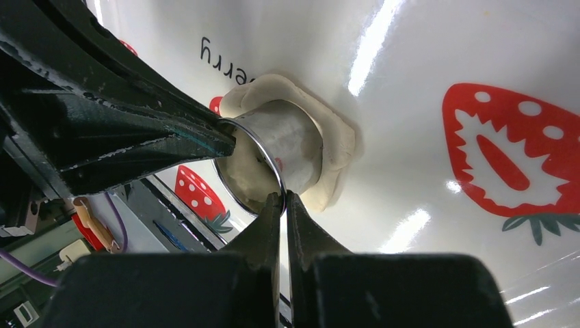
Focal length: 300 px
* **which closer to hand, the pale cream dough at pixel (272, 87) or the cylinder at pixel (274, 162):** the cylinder
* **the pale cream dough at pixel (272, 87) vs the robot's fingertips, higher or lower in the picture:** higher
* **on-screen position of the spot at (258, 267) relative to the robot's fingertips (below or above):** below
